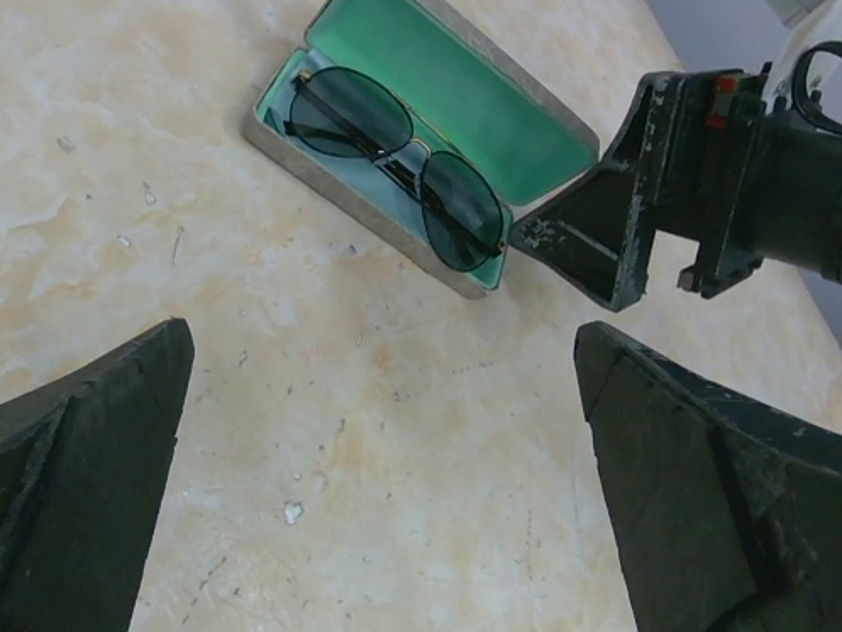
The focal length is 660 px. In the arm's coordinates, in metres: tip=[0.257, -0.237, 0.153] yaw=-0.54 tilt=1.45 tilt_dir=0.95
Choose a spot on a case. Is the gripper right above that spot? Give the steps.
Case: pixel (383, 24)
Spot straight below the gripper: (190, 466)
Offset right in the image ≈ 0.043 m
Offset up in the image ≈ 0.206 m
Image right, in the arm's axes = (cos(yaw), sin(yaw)) = (cos(-0.54), sin(-0.54)) = (0.858, -0.514)
Image up, in the arm's axes = (-sin(yaw), cos(yaw)) = (0.514, 0.858)
Move = offset right × image right + offset up × image up = 0.043 × (0.858, -0.514) + 0.206 × (0.514, 0.858) = (0.143, 0.155) m
Goal = tip + move = (0.257, -0.237) + (0.143, 0.155) = (0.400, -0.082) m
Length of the move = √(0.143² + 0.155²) = 0.211 m
Lined up (within 0.02 m)? 0.211 ≥ 0.02, so no
